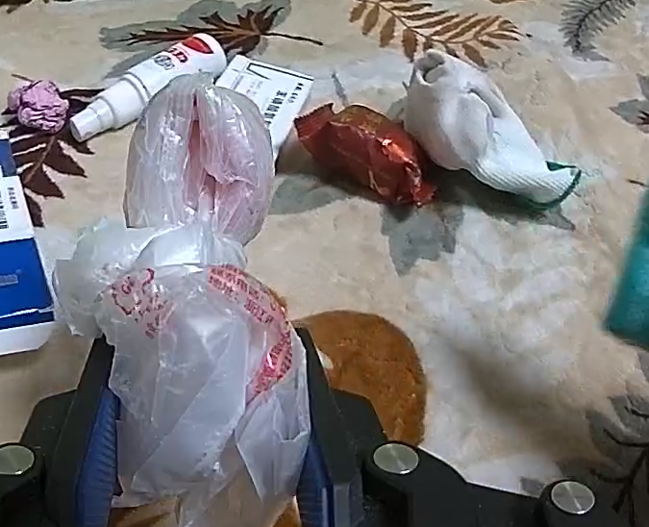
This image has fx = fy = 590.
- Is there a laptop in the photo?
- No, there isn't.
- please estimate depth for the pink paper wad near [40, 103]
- Around 274 millimeters.
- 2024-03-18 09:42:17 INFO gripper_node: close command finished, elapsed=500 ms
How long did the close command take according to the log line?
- The close command took 500 ms.
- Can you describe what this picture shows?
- A gripper with black and blue jaws is around a translucent plastic bag with red printing, above a leaf-patterned beige cloth holding a red wrapper, a white fabric item, a white bottle and some boxes.
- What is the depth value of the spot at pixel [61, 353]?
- Around 195 millimeters.
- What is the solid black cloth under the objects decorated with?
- It's beige, not black, with leaf patterns.
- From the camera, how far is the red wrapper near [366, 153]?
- Around 271 millimeters.
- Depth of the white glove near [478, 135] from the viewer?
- Around 262 millimeters.
